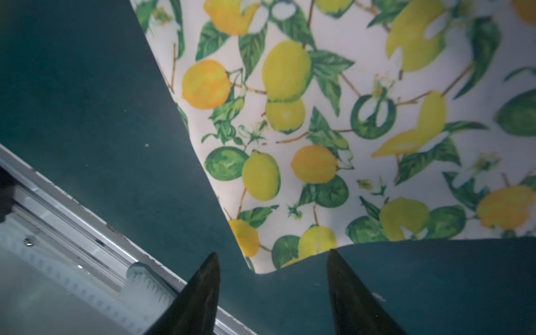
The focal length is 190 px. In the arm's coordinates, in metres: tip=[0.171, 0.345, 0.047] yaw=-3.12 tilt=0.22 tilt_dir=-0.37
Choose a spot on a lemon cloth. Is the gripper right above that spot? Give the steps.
Lemon cloth: at (358, 112)
Where the gripper would land: (278, 222)
Gap right in the image ≈ 0.038 m
Gap up in the image ≈ 0.070 m
Image right, in the arm's axes = (cos(yaw), sin(yaw)) = (cos(-3.12), sin(-3.12)) = (-1.000, -0.022)
Image up, in the arm's axes = (-sin(yaw), cos(yaw)) = (0.022, -1.000)
Move = gap right × image right + gap up × image up = 0.038 × (-1.000, -0.022) + 0.070 × (0.022, -1.000) = (-0.036, -0.071) m
Target = tip + move = (0.171, 0.345) + (-0.036, -0.071) = (0.135, 0.274) m
Distance to move = √((-0.036)² + (-0.071)²) = 0.080 m
Lined up (within 0.02 m)? 0.080 ≥ 0.02, so no
